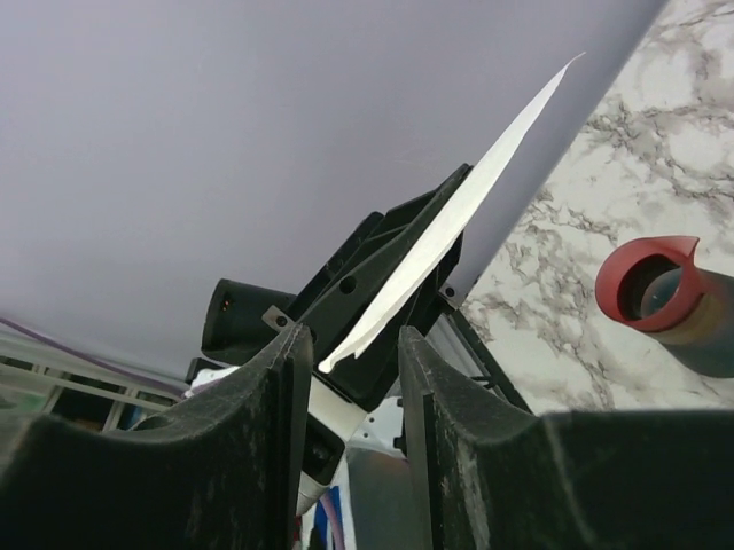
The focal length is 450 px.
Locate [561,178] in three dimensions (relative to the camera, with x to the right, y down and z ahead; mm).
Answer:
(284, -149, 665)

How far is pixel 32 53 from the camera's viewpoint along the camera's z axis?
523 mm

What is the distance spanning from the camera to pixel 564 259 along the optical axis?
602mm

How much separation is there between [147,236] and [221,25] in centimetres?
30.3

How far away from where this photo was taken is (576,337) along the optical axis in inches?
21.23

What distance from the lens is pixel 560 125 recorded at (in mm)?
706

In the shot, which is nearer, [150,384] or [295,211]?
[295,211]

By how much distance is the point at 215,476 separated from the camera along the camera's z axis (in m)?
0.059

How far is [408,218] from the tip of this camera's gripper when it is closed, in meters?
0.119

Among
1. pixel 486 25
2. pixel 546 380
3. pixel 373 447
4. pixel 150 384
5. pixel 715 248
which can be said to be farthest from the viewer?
pixel 150 384

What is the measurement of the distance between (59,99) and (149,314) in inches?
12.52

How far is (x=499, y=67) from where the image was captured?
65.0 cm

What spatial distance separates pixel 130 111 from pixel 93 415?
7.810 ft

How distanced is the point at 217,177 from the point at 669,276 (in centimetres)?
55.1

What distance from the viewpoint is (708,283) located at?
336mm

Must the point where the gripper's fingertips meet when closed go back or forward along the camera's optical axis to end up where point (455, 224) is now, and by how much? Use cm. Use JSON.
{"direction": "forward", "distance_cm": 4.7}

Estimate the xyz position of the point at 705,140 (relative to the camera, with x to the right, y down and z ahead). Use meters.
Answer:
(0.365, -0.150, 0.484)

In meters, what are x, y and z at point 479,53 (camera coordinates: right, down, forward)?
(0.156, -0.321, 0.636)

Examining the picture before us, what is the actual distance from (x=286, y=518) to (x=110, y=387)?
2750 millimetres

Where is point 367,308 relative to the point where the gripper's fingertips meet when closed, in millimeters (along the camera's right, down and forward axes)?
(4, -4, 81)

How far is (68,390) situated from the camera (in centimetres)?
238.5

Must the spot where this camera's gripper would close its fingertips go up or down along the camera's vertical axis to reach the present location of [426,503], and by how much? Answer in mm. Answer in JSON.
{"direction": "down", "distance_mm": 19}

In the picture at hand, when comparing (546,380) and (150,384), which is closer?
(546,380)

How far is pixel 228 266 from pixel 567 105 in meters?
0.581

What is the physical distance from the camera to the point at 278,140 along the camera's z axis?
62.8 centimetres

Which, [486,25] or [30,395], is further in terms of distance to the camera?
[30,395]

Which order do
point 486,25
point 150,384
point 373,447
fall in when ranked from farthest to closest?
point 150,384, point 486,25, point 373,447
